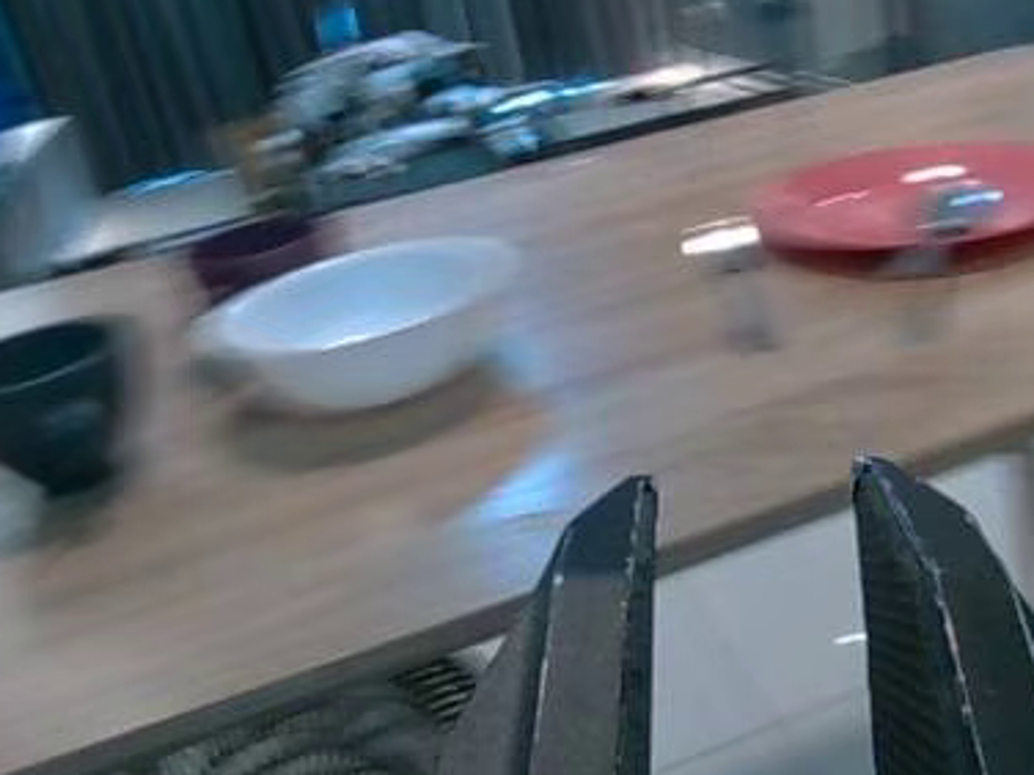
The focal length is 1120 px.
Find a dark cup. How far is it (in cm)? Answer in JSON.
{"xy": [240, 256], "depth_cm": 60.6}
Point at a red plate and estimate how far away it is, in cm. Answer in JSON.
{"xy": [856, 201], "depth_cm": 69.0}
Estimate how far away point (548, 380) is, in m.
0.509
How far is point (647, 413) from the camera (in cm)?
46.4
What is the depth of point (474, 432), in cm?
47.3
